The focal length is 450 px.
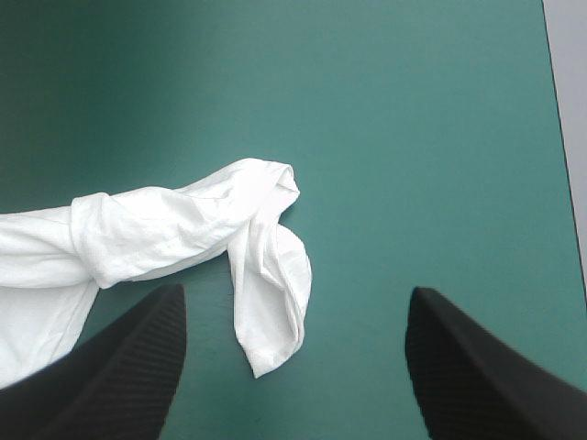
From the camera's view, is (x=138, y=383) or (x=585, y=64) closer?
(x=138, y=383)

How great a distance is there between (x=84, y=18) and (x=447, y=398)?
21.24 inches

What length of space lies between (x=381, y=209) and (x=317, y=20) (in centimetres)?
24.1

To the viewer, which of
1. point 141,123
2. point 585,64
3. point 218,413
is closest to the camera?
point 218,413

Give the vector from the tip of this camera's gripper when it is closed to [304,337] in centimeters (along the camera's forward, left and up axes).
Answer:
(28.6, -1.0, -9.3)

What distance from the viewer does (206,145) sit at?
0.464 m

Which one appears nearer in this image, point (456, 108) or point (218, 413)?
point (218, 413)

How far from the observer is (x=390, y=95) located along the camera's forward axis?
1.673 feet

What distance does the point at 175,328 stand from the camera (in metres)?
0.111

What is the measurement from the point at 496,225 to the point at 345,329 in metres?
0.193

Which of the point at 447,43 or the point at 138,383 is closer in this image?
the point at 138,383

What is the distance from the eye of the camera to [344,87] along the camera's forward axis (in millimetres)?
507

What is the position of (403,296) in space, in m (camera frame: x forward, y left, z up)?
(0.431, -0.105, -0.093)

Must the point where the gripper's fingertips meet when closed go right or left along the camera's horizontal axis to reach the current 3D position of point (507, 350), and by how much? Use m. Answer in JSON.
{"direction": "right", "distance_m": 0.041}

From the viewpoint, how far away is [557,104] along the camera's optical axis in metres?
0.533

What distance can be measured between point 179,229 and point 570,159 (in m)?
0.427

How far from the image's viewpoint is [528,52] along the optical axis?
1.815ft

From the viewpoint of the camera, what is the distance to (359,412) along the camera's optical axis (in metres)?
0.392

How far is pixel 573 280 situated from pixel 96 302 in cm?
45.5

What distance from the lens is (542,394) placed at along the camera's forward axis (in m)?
0.073

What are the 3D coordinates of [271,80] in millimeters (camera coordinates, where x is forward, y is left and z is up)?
(500, 24, 131)

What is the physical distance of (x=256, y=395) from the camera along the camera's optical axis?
0.387 m

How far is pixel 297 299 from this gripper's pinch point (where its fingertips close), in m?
0.292

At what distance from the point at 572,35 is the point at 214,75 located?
1.481ft

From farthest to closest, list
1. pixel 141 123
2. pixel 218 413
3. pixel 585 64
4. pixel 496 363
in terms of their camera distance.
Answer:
pixel 585 64 → pixel 141 123 → pixel 218 413 → pixel 496 363

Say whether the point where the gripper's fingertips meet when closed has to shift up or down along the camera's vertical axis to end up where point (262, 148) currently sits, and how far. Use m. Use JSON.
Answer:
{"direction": "up", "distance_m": 0.085}

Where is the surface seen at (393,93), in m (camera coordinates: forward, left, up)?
(0.512, -0.114, 0.118)
